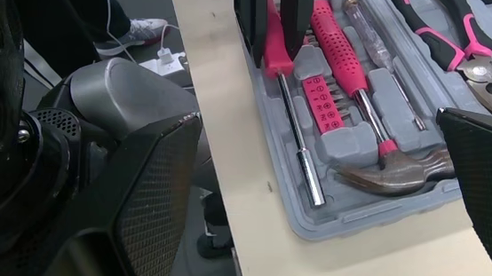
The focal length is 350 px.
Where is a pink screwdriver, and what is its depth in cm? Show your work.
Location: (334, 43)
Endpoints: (340, 85), (364, 74)
Apparent span = sqrt((364 - 340)^2 + (85 - 74)^2) = 26 px
Actual span ≈ 1.9 cm
Depth = focal length * actual span / apparent span = 350 * 1.9 / 26 = 25.6 cm
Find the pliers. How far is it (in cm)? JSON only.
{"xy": [472, 61], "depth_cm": 25.6}
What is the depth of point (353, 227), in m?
0.193
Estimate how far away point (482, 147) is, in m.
0.079
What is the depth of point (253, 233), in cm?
21.1
